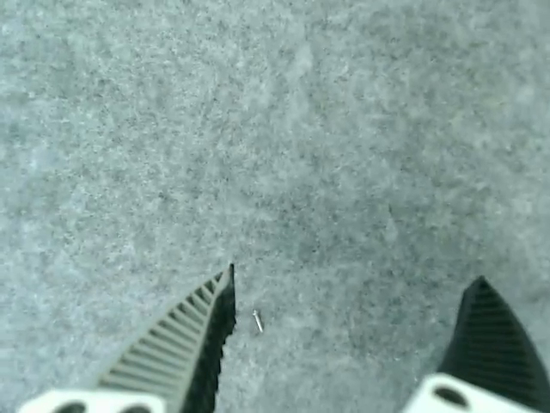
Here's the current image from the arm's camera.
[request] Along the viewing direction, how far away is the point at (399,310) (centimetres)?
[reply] Its depth is about 16.6 centimetres.
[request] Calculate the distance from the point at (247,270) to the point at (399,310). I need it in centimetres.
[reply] 6.7 centimetres
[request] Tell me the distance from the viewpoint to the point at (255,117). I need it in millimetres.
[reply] Maybe 162 millimetres.
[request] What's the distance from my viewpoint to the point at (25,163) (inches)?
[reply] Depth: 6.3 inches.
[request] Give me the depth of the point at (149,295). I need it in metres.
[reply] Looks like 0.161 metres.
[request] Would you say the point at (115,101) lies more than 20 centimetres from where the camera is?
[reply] no
